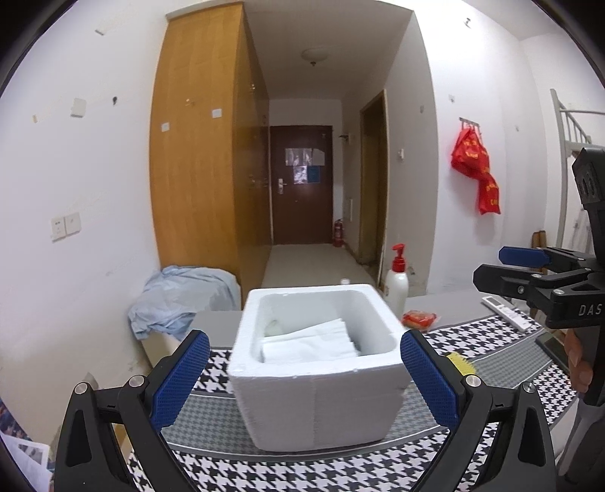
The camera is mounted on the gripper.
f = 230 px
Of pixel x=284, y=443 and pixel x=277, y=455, pixel x=277, y=455 is lower.
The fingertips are 0.234 m off the table.
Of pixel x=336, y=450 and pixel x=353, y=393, pixel x=336, y=450 is lower.
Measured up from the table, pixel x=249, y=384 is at 0.154 m.
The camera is 0.311 m above the table.
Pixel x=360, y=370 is 0.163 m above the table.
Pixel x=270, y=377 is 0.163 m above the table.
